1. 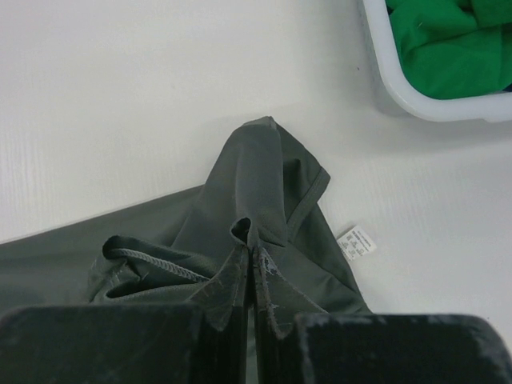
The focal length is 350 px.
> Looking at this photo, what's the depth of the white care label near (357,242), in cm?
Somewhere near 30.6 centimeters.
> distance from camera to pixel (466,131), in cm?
That's 32.3 centimeters.
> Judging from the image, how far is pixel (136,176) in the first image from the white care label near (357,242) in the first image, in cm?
It's about 20.3 centimeters.
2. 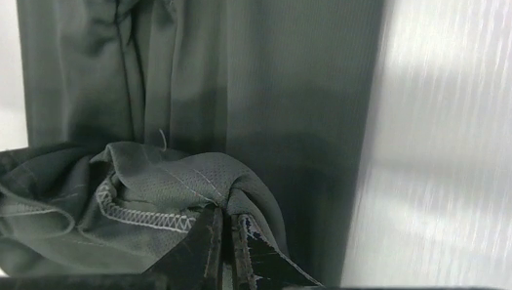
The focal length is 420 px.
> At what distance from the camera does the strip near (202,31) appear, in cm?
About 18.6 centimeters.
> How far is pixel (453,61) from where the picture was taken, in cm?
Its depth is about 14.8 centimeters.
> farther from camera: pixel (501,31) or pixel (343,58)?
That would be pixel (343,58).
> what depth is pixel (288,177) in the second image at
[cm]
Its depth is about 18.2 centimeters.
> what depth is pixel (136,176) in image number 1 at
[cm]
30.5 centimeters or so.
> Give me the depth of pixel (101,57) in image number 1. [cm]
Maybe 31.7 centimeters.
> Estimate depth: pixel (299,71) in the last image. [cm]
About 17.0 centimeters.
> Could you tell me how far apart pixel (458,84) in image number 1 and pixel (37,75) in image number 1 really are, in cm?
I get 35.4 centimeters.
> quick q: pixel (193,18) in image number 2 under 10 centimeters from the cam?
no
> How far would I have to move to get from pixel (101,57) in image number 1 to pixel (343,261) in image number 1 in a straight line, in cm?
They're about 28.4 centimeters apart.
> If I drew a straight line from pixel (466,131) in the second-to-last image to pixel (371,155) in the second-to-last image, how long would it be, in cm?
~9.5 centimeters
